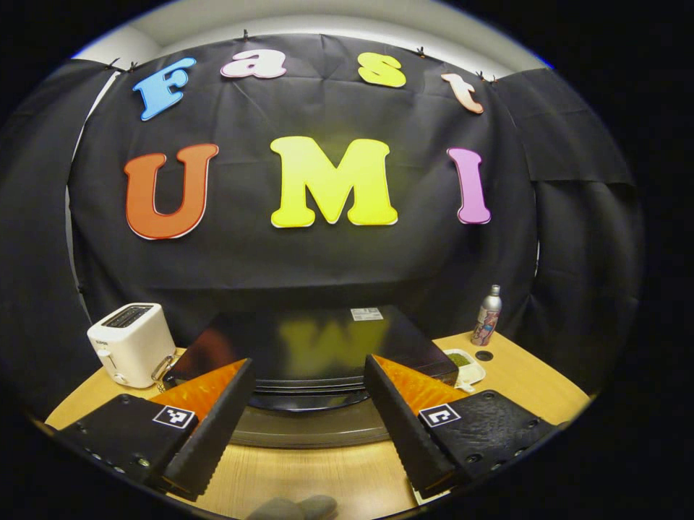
does pixel (191, 136) exceed 9 in in distance from the camera
Answer in JSON. -> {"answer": true}
Which has more distance from the camera: the silver bottle at (488, 315) or the black electric oven at (314, 354)? Answer in JSON. -> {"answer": "silver bottle"}
Please tell me the depth of the small divided tray at (469, 370) as seen from the camera. Use inches. Answer in JSON. -> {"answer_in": 15.3}
What's the z-distance of pixel (181, 121) from the camera, in inches? Answer in JSON. -> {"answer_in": 17.3}
Distance of pixel (449, 172) from the lens, in inches? Answer in JSON. -> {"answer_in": 25.8}
